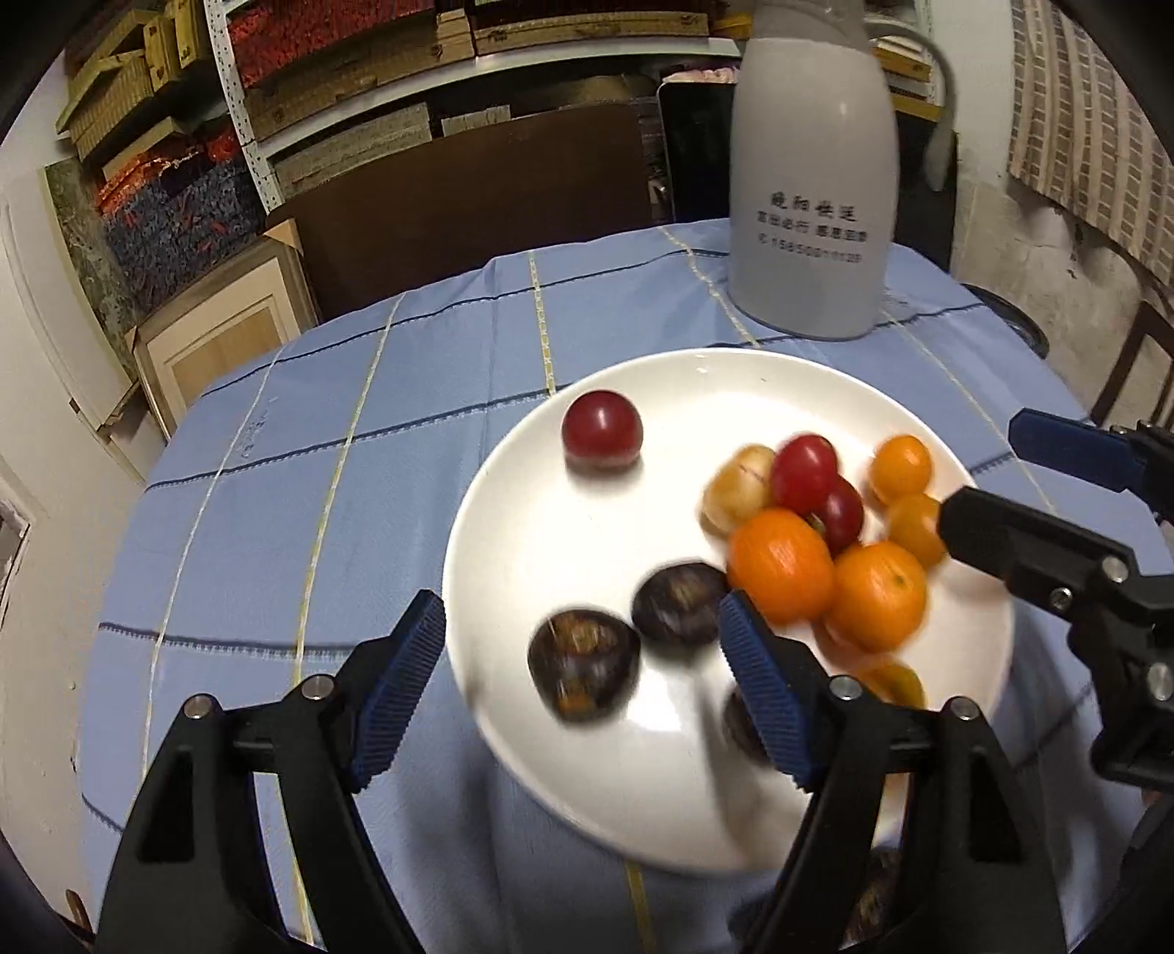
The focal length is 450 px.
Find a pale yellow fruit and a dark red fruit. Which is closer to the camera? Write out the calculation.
Pale yellow fruit: pixel (739, 488), depth: about 17.4 cm
Dark red fruit: pixel (601, 425), depth: about 20.9 cm
Compare the depths: 17.4 < 20.9
Closer to the camera: pale yellow fruit
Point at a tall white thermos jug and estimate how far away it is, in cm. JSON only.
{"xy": [813, 140], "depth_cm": 20.1}
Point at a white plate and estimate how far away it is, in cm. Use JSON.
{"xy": [654, 780], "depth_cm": 13.7}
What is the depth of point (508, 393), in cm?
31.0
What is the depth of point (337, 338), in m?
0.422
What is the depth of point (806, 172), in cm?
21.8
